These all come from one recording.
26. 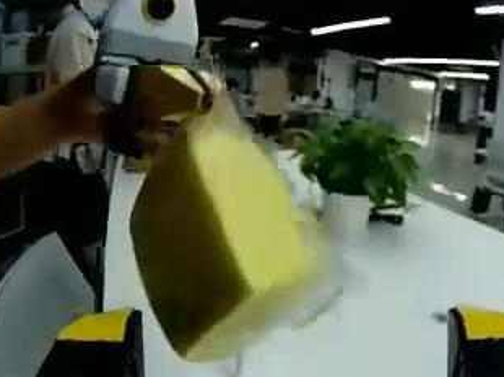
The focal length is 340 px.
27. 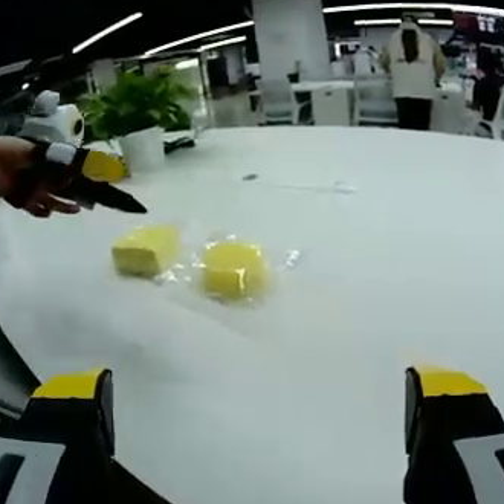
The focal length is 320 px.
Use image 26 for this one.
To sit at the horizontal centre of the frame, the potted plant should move left.
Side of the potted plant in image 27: left.
